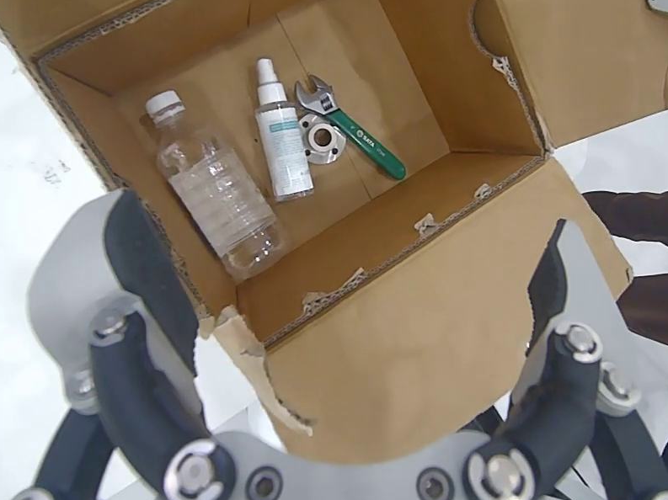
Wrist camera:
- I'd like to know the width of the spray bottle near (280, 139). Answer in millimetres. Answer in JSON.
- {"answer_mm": 38}
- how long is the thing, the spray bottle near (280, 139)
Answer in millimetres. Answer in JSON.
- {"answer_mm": 134}
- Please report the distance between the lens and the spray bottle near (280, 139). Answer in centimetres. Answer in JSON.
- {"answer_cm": 37.9}
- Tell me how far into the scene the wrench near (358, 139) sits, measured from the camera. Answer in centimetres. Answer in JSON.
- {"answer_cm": 42.0}
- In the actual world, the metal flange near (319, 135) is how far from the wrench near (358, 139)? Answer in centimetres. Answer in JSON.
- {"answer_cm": 4.0}
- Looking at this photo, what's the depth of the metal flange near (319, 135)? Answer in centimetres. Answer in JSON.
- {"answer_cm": 41.7}
